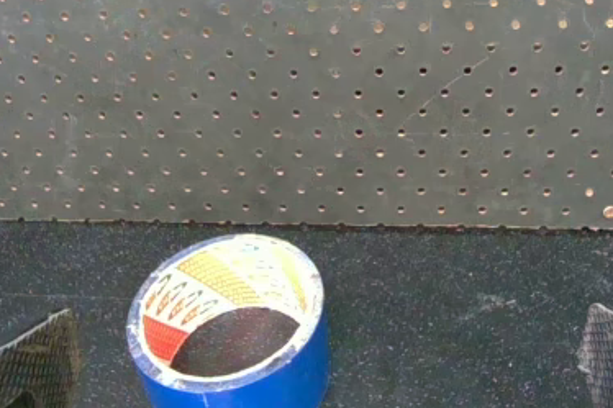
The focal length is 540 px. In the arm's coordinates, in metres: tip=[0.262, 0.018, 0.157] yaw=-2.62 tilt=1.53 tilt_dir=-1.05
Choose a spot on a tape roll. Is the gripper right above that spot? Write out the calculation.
Tape roll: pixel (240, 400)
Where the gripper would land: below the image
Gap right in the image ≈ -0.043 m
Gap up in the image ≈ 0.059 m
Image right, in the arm's axes = (cos(yaw), sin(yaw)) = (cos(-2.62), sin(-2.62)) = (-0.867, -0.498)
Image up, in the arm's axes = (-sin(yaw), cos(yaw)) = (0.498, -0.867)
Move = gap right · image right + gap up · image up = -0.043 · (-0.867, -0.498) + 0.059 · (0.498, -0.867) = (0.067, -0.030) m
Target = tip + move = (0.262, 0.018) + (0.067, -0.030) = (0.329, -0.012) m
Distance to move = √(0.067² + (-0.030)²) = 0.073 m
Lined up (within 0.02 m)? 0.073 ≥ 0.02, so no
